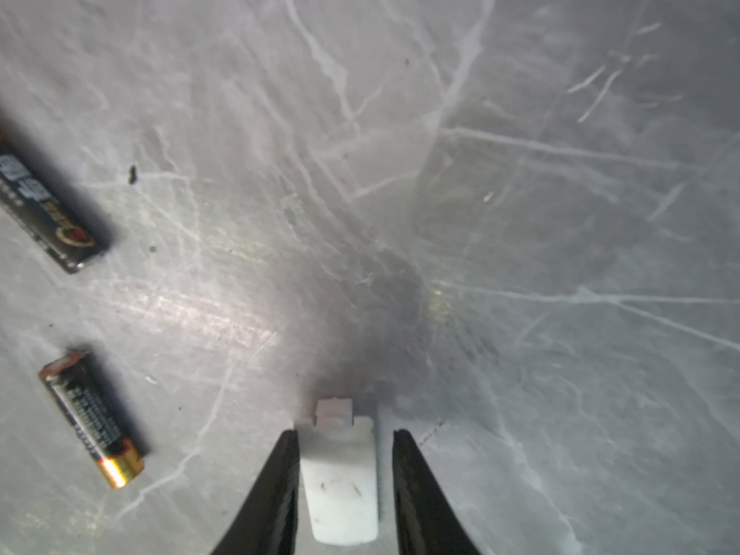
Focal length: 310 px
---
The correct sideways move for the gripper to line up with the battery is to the left.
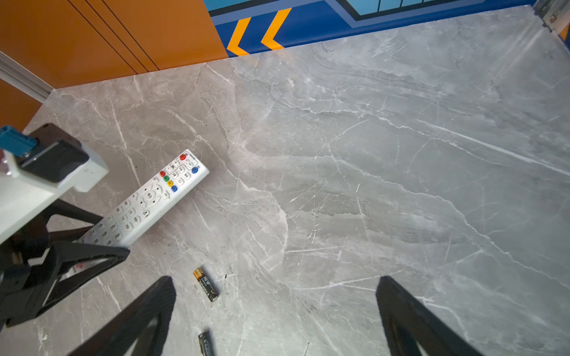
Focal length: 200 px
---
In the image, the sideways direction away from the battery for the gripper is right.
